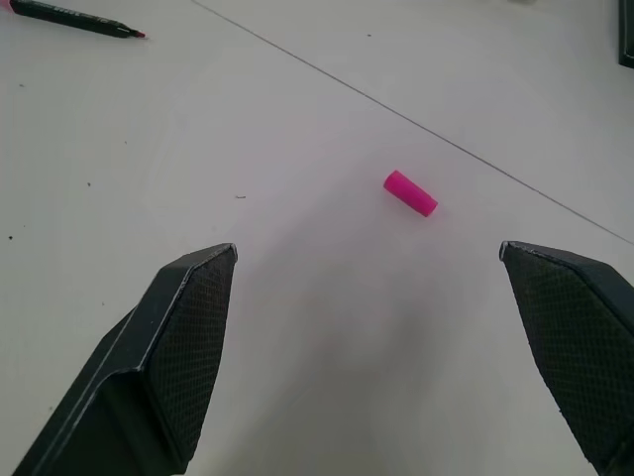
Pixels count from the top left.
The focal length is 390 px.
**Depth-wise, which is further back, the surface at (402, 215) or the surface at (618, 440)?**
The surface at (402, 215)

**How far away from the viewer does the surface at (177, 366) sit in millimeters? A rough figure will do. Don't use digits.**
Sixty-six millimetres

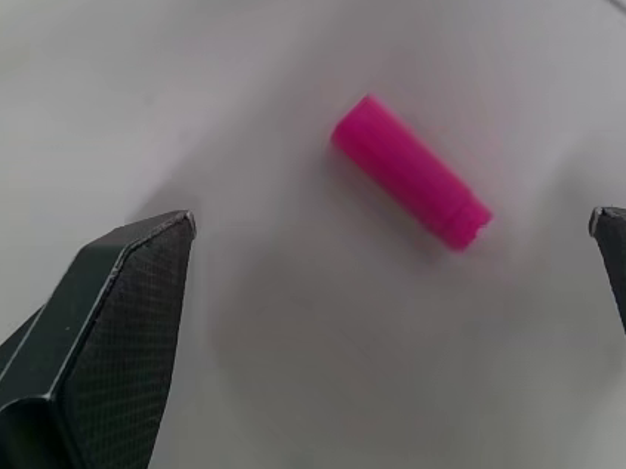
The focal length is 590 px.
**Depth-wise, which is further back, the surface at (218, 372) or the surface at (123, 412)?**
The surface at (218, 372)

**How far away from the viewer does the surface at (358, 224) sit in millimeters? A rough figure will do. Don't use digits.**
One hundred twenty-one millimetres

